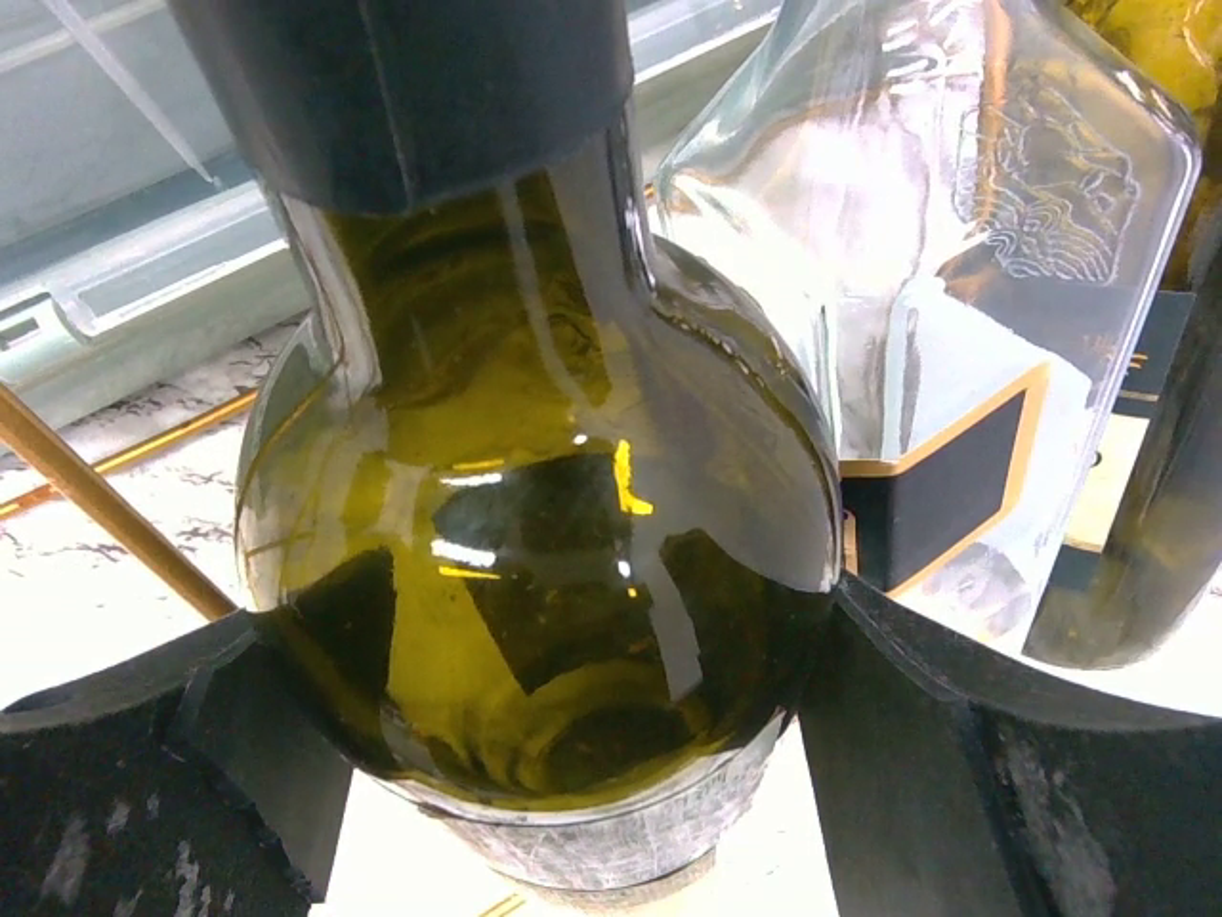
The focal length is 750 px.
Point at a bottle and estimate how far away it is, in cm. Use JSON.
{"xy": [541, 440], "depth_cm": 7.7}
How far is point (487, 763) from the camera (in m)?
0.090
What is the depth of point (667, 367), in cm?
8.1
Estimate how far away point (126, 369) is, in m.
0.209
